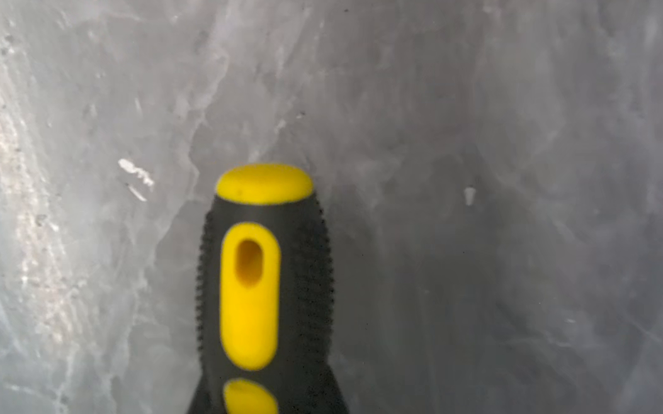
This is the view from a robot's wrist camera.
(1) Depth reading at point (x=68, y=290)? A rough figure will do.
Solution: About 118 millimetres.
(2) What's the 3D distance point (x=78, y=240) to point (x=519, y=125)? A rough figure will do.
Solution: About 151 millimetres.
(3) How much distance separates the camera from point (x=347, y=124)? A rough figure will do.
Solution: About 140 millimetres.
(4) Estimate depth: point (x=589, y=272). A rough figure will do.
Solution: About 182 millimetres.
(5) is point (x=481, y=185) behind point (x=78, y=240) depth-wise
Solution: Yes.
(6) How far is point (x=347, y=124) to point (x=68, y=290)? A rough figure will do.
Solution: About 99 millimetres.
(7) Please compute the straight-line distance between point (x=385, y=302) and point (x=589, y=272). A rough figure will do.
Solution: About 81 millimetres.
